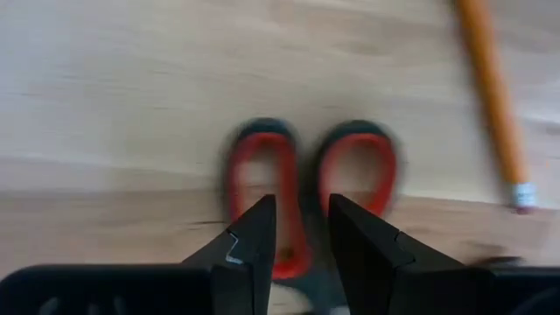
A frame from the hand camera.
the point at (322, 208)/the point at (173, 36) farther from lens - The point at (322, 208)
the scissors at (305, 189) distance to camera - 12.2 cm
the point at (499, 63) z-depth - 11.9 cm
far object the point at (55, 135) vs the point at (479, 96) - The point at (479, 96)
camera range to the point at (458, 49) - 11.5 cm
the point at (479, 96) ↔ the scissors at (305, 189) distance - 8.6 cm
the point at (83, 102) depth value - 10.0 cm
